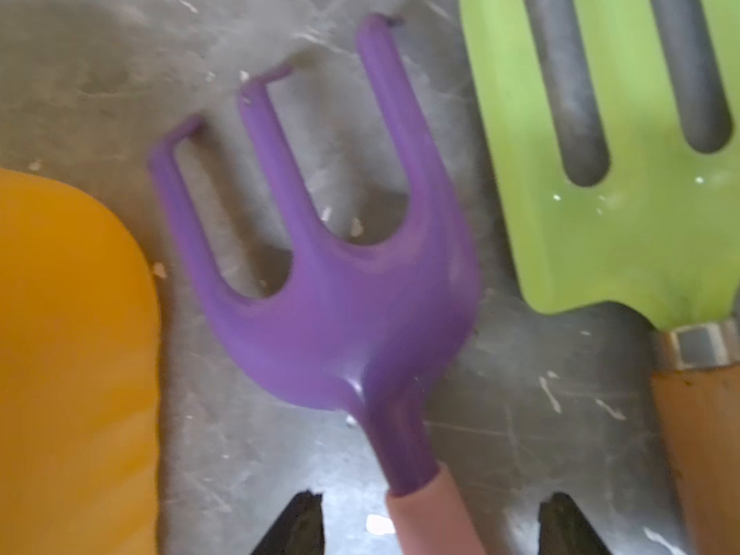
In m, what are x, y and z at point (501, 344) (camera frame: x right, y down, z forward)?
(0.036, 0.017, 0.123)

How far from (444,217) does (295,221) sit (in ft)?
0.117

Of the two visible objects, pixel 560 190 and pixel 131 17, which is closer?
pixel 560 190

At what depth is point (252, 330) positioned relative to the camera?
0.388 feet

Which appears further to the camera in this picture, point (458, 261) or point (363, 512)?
point (363, 512)

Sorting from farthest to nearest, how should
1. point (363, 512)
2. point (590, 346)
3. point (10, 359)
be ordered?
1. point (363, 512)
2. point (590, 346)
3. point (10, 359)

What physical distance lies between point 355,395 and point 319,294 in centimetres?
2.4

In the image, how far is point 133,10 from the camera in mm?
149

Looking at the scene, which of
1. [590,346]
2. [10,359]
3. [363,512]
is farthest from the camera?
[363,512]

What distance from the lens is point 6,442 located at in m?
0.096

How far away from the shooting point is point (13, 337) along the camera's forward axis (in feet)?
0.319

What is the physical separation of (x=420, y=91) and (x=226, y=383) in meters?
0.098

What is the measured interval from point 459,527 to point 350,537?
3.9 centimetres

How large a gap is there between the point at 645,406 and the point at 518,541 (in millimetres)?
48

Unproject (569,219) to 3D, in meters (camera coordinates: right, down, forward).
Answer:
(0.049, -0.013, 0.109)

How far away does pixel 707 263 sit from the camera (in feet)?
0.328

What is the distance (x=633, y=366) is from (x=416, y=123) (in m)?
0.078

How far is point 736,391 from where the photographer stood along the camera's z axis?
8.9 centimetres

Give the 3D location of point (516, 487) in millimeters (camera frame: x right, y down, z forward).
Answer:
(40, 52, 124)

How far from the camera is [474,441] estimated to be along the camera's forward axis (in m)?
0.127

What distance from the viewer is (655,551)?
11.5 centimetres

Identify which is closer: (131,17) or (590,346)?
(590,346)

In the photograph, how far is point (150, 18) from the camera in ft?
0.483
